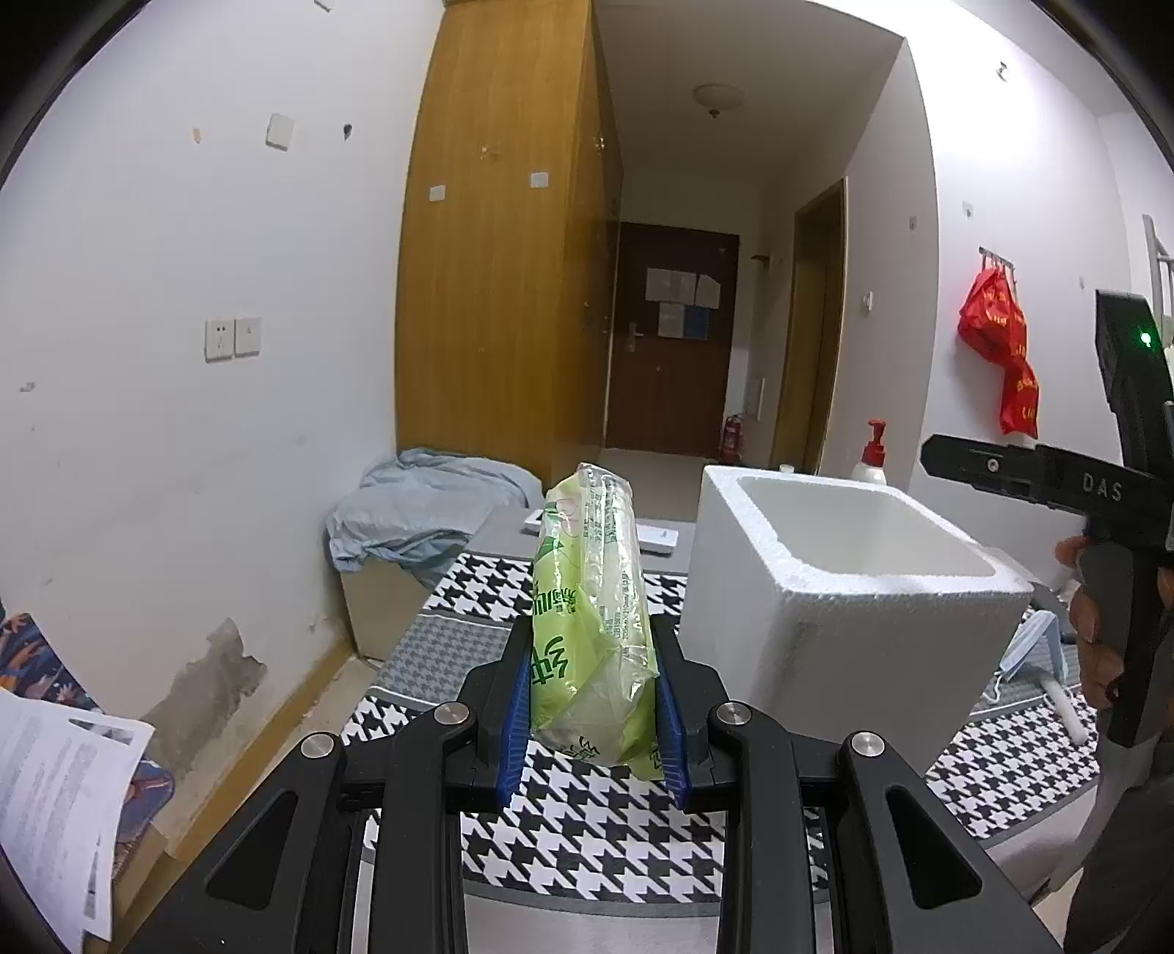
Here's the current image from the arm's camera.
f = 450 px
Would you mind estimating how wide the green tissue pack is? In m, please. -> 0.028 m
Give me the range from the camera to the white foam box. In m, please. -> 0.162 m
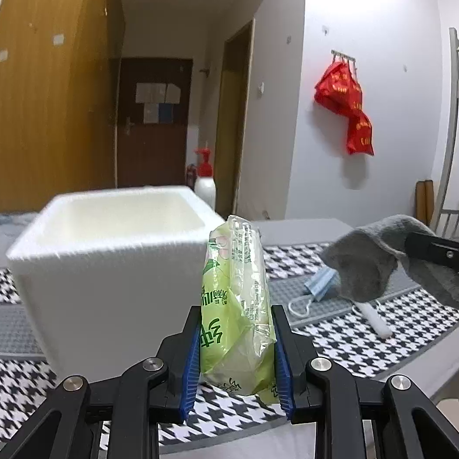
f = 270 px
Give me the range from the camera to the green tissue pack. In m, please. -> 0.102 m
